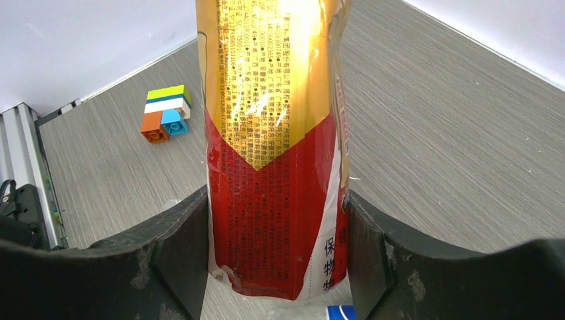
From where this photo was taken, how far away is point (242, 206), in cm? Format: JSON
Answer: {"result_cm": 10.3}
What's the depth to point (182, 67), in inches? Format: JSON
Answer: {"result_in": 21.7}
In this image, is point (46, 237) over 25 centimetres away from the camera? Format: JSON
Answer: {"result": true}
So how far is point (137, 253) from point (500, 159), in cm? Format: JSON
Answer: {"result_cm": 44.7}
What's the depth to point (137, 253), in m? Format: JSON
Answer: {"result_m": 0.063}
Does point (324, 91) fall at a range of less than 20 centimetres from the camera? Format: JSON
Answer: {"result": true}
